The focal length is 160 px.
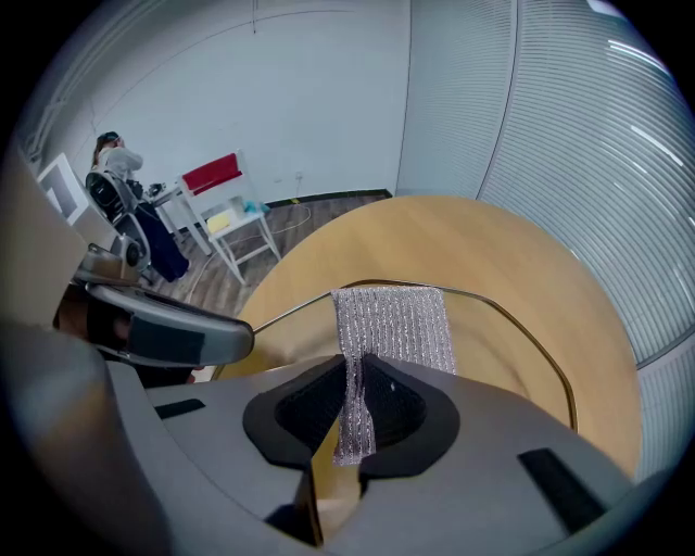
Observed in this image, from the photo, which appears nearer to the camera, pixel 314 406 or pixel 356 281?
pixel 314 406

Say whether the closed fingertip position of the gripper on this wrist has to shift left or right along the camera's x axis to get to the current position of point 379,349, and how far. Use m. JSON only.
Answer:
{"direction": "right", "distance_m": 0.023}

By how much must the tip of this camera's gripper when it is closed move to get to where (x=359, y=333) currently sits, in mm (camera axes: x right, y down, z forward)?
(10, -14, 2)

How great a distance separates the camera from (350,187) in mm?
1833

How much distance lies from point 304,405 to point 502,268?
35.2 centimetres

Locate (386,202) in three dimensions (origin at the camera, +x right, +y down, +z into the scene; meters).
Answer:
(0.075, -0.181, 0.377)

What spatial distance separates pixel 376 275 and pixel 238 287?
1276 mm

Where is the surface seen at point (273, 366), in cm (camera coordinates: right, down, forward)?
(-8.7, 9.5, 15.0)

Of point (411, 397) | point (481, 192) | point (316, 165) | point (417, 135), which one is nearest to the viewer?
point (411, 397)

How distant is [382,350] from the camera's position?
0.10m

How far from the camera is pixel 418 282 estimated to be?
22.3 centimetres

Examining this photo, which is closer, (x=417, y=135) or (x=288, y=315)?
(x=288, y=315)

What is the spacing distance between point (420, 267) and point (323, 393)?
0.22 meters

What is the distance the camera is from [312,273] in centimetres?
23.4

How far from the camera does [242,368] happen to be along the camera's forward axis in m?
0.14

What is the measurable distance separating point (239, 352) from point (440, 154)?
142.1cm

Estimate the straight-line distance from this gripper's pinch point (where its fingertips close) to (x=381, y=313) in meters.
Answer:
0.04

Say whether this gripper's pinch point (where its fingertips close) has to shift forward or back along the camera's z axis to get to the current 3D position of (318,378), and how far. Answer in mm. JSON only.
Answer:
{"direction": "back", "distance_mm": 29}

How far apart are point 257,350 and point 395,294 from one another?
0.532 ft

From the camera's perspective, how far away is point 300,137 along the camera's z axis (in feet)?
4.36

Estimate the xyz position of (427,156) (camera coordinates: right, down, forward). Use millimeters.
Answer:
(573, -957, 1077)

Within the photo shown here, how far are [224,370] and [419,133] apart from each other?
1.75m

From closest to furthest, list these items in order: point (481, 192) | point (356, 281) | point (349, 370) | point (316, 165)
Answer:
point (349, 370) < point (356, 281) < point (481, 192) < point (316, 165)

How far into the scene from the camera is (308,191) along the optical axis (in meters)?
1.81

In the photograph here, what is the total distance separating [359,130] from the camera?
1.34m

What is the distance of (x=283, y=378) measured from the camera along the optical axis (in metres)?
0.07

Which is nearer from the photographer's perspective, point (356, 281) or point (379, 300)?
point (379, 300)
